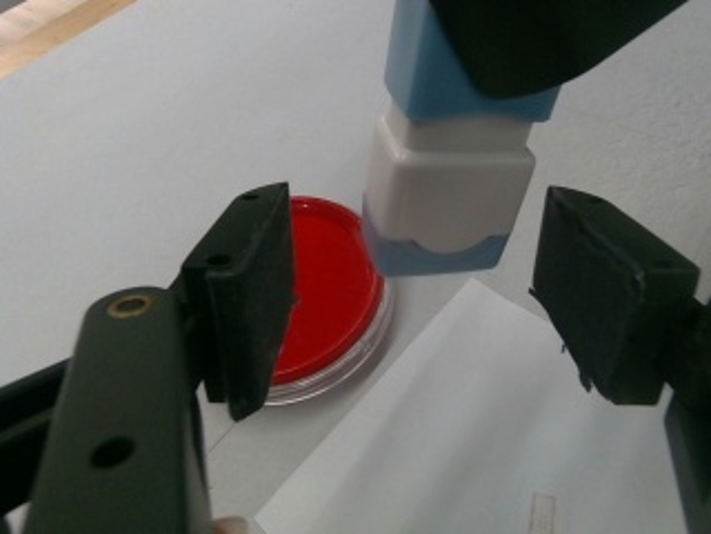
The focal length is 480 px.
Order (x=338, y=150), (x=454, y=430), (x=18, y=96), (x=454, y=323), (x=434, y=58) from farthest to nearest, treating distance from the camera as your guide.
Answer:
1. (x=18, y=96)
2. (x=338, y=150)
3. (x=454, y=323)
4. (x=454, y=430)
5. (x=434, y=58)

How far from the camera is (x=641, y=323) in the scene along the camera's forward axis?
72 mm

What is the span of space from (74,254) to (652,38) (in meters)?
0.29

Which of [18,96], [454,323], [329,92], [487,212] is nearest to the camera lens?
[487,212]

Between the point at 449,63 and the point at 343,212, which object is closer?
the point at 449,63

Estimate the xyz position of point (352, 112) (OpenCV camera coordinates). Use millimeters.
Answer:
(-1, -76, 238)

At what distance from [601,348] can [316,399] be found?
0.322ft

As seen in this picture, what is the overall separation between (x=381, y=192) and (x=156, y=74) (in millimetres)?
263

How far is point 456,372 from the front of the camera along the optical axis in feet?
0.50

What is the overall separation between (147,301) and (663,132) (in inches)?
8.34

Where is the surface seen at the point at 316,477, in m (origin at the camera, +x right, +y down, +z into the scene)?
(-0.011, 0.062, 0.142)

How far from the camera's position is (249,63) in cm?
28.0

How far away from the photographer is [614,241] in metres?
0.08

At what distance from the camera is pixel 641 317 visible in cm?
7.2

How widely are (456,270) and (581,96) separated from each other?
6.81 inches

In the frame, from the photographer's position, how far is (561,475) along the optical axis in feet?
0.43

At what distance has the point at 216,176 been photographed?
0.747 ft

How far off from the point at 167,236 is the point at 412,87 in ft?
0.56

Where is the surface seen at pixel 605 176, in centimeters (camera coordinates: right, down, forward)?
(10.0, -3.6, 18.7)

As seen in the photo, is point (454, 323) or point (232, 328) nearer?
point (232, 328)

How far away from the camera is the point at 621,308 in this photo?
7.4 cm

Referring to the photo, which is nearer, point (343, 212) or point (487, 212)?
point (487, 212)

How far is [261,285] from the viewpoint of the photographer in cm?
8.1
